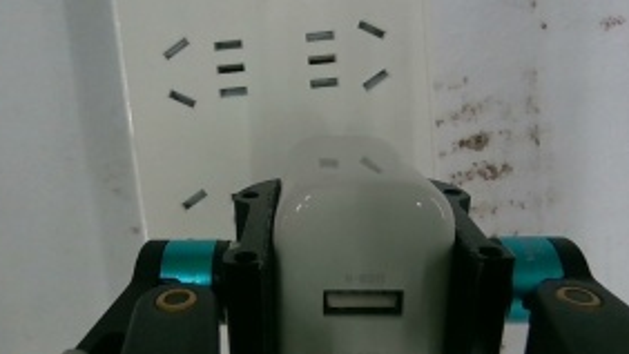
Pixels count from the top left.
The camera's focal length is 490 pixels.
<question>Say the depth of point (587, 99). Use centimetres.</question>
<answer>about 16.9cm</answer>
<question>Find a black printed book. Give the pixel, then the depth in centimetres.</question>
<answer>no black printed book in view</answer>
